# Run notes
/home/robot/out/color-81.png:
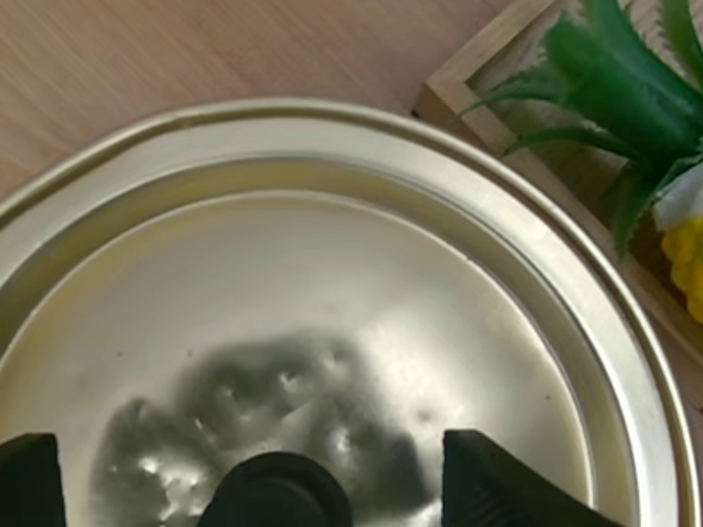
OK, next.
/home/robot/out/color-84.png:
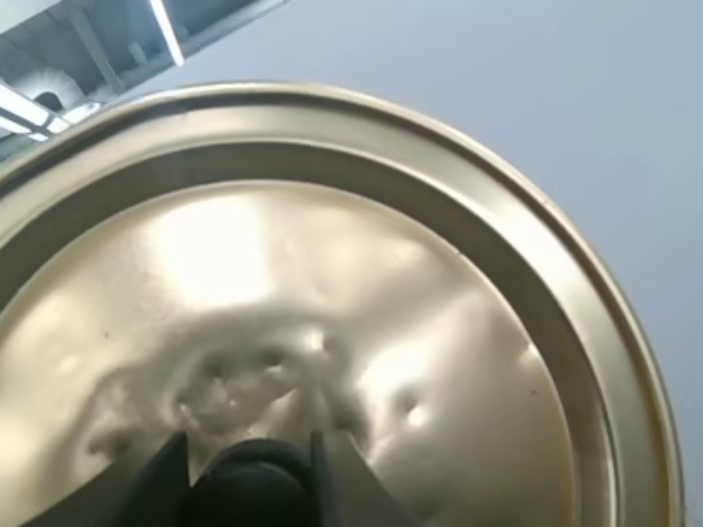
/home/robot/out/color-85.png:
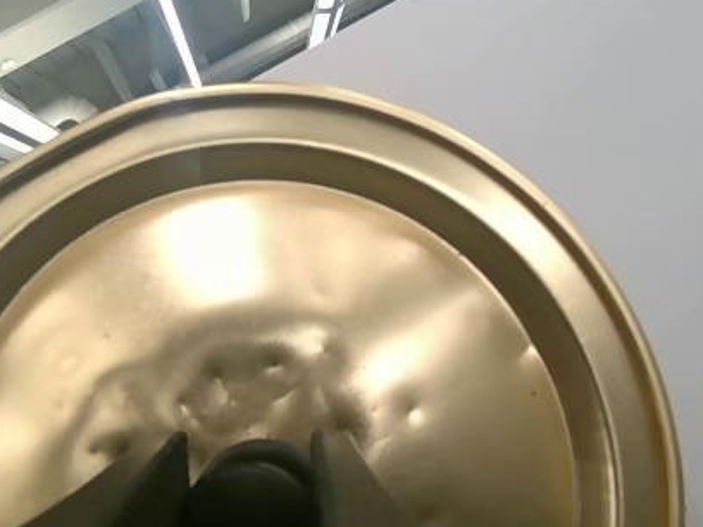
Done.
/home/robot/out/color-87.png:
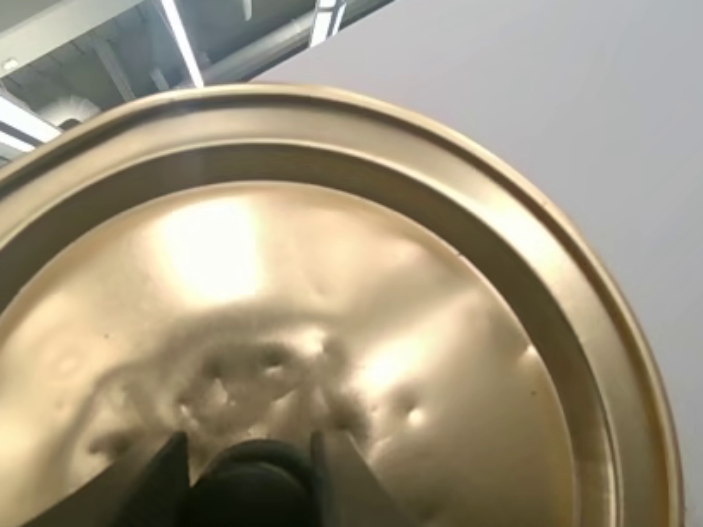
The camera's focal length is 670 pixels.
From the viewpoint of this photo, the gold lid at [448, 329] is 5.6 inches away.
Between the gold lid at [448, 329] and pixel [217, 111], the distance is 2.6 inches.
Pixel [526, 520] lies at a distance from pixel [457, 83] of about 10.3 inches.
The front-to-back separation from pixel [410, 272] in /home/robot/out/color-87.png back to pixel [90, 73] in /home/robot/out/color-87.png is 125.8 inches.
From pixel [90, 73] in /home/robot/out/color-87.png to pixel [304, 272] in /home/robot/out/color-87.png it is 141.0 inches.
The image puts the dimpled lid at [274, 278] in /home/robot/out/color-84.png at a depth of 5.8 inches.
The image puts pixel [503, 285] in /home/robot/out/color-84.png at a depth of 5.8 inches.
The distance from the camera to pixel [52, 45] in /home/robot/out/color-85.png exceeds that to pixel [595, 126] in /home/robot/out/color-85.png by 97.4 inches.
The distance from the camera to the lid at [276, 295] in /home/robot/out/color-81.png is 5.5 inches.
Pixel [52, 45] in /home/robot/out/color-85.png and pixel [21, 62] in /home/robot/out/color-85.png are 6.0 inches apart.
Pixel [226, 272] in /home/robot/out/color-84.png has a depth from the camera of 5.8 inches.
